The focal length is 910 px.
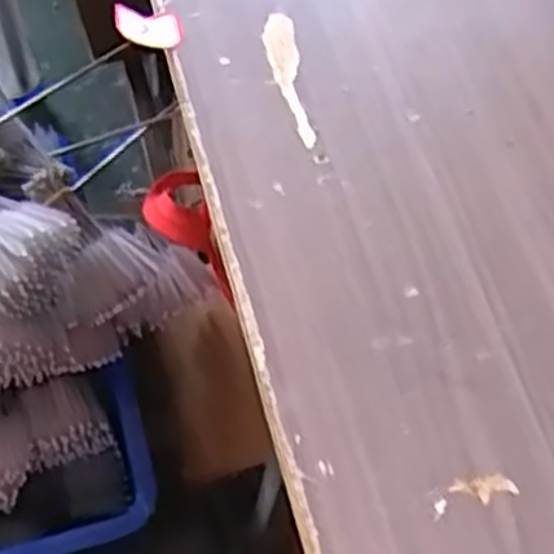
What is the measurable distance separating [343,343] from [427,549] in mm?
82

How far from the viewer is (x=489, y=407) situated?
14.68 inches

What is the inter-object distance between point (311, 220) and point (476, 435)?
0.365 feet

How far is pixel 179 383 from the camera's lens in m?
0.87

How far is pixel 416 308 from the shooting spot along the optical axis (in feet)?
1.27

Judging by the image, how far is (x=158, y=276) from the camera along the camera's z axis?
2.531 ft

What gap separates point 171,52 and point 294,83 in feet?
0.21

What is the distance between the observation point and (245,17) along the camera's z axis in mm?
447

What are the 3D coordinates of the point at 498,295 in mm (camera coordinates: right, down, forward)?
(93, 7, 394)

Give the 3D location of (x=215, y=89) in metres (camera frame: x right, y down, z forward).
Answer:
(-0.029, -0.090, 0.427)

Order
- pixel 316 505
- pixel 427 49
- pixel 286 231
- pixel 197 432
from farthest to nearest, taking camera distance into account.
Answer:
pixel 197 432 > pixel 427 49 > pixel 286 231 > pixel 316 505

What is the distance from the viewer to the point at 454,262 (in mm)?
399

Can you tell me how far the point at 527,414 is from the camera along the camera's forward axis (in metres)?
0.37

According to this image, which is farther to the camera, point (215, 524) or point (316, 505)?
point (215, 524)

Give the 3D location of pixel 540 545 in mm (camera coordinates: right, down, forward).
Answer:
(95, 96, 349)

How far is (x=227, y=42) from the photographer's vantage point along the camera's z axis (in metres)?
0.44

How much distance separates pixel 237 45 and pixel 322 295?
13.8cm

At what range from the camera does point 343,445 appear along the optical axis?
360 millimetres

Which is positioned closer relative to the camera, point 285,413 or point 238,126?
point 285,413

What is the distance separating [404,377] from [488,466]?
4.5cm

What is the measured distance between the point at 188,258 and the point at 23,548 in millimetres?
272

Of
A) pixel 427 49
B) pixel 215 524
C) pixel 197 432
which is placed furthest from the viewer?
pixel 215 524

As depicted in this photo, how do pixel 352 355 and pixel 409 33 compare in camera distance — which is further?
pixel 409 33
